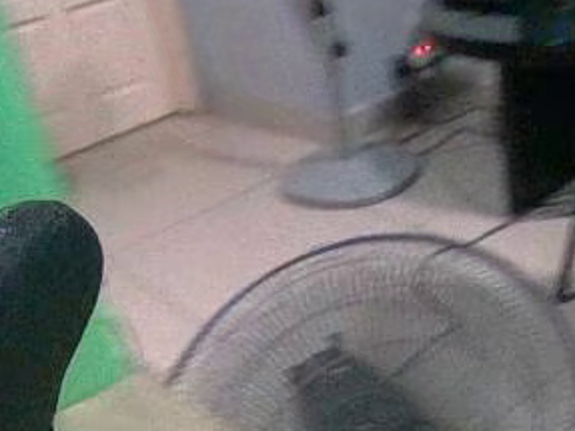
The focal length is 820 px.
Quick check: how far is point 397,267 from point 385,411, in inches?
Looks like 6.1 in.

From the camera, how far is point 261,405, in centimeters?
82.1 cm from the camera.

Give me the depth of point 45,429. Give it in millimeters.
Approximately 85 mm.

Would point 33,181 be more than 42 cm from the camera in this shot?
No.

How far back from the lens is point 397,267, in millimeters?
It's roughly 856 mm from the lens.

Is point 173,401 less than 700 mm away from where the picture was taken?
Yes.

